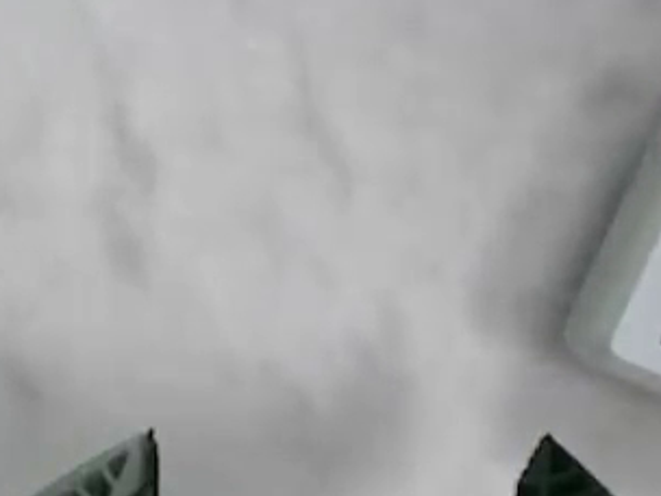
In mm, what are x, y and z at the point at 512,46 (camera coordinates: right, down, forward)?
(26, -29, 149)

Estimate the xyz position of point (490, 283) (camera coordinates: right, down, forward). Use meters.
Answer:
(0.023, 0.005, 0.149)

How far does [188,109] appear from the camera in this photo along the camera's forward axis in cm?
15.4

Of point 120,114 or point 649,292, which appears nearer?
point 649,292

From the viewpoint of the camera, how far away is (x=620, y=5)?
148 millimetres

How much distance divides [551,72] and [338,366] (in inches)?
2.09

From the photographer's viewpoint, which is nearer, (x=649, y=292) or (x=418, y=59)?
(x=649, y=292)

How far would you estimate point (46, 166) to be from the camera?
0.512 ft

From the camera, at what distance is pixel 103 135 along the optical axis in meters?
0.155

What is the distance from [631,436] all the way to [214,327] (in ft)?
0.206

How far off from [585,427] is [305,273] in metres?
0.046

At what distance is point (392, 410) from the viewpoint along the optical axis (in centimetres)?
14.9

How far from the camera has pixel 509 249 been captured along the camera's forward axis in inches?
5.84

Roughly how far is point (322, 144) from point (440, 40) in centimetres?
2.3

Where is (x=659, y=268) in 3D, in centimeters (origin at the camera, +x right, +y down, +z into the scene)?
(4.1, 0.3, 13.0)

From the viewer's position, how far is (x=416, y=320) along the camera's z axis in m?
0.149

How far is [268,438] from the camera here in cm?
15.1

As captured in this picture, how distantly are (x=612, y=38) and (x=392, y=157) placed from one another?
0.035 metres

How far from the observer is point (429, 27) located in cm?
15.1

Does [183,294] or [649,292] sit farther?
[183,294]
